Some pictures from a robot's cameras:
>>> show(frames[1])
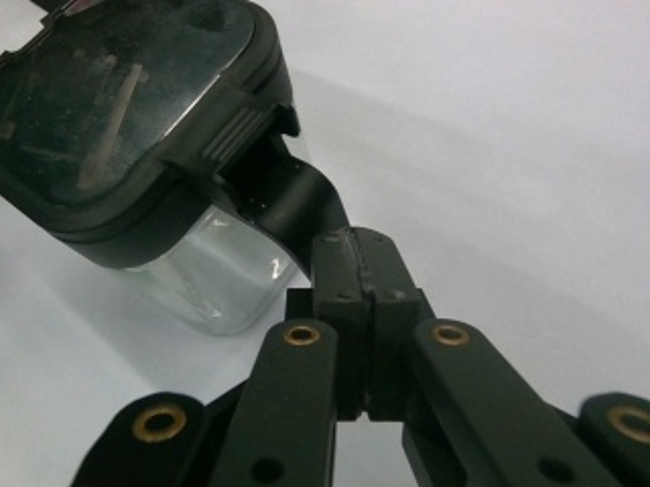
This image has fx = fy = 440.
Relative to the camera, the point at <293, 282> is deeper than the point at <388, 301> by 3.5 in.
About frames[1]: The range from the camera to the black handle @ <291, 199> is 3.7 in.
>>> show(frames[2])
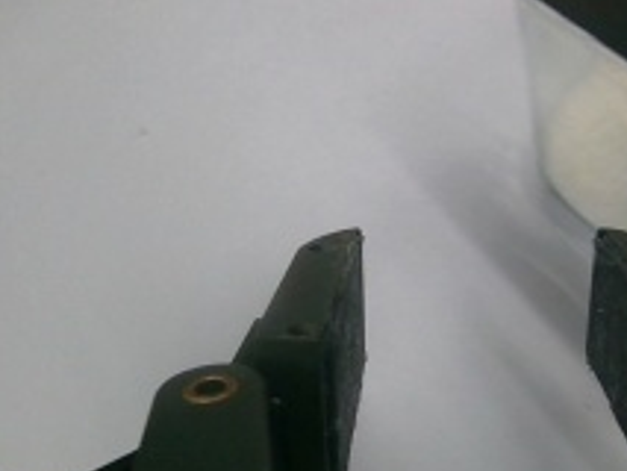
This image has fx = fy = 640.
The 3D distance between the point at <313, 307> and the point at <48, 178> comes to 7.1 in.
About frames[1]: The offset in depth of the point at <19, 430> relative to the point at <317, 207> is 2.6 in.
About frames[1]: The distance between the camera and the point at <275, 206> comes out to 3.8 in.
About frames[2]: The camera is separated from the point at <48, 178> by 9.3 in.
